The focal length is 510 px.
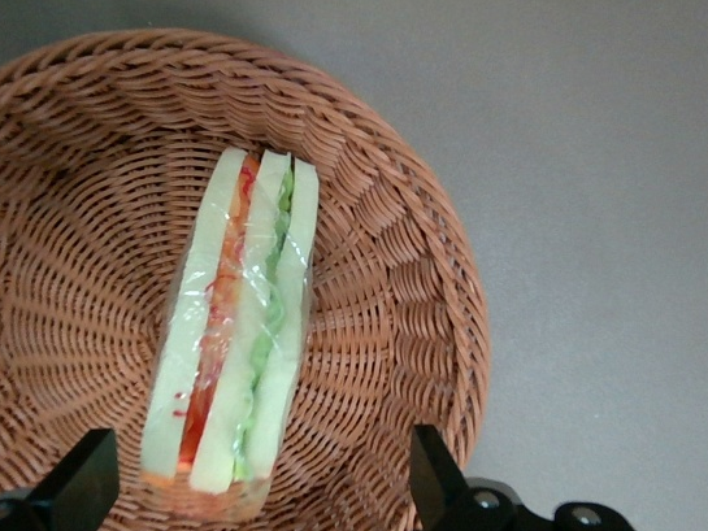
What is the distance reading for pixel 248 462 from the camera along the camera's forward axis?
0.20m

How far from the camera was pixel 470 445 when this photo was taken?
237 mm

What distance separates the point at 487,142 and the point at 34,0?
24.8 cm

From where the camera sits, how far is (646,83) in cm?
27.0

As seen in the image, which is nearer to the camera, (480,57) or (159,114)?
(159,114)

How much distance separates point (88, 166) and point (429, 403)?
208 mm

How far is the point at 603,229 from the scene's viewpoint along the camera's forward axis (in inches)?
10.99

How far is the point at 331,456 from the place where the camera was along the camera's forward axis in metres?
0.28

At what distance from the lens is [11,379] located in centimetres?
26.0

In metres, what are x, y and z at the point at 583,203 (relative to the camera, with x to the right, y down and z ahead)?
(0.124, -0.034, 0.277)

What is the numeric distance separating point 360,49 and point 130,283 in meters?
0.17

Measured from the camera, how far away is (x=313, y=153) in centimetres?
24.0

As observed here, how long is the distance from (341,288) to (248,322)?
8.0 centimetres

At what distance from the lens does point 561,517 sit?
10.4 cm

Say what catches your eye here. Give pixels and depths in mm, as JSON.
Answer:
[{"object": "sandwich", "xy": [240, 335], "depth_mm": 194}, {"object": "basket", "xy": [35, 217], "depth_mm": 251}]

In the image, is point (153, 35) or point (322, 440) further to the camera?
point (322, 440)

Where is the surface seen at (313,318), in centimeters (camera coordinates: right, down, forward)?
(-2.2, 2.9, 27.0)

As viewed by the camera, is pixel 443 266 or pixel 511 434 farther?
pixel 511 434
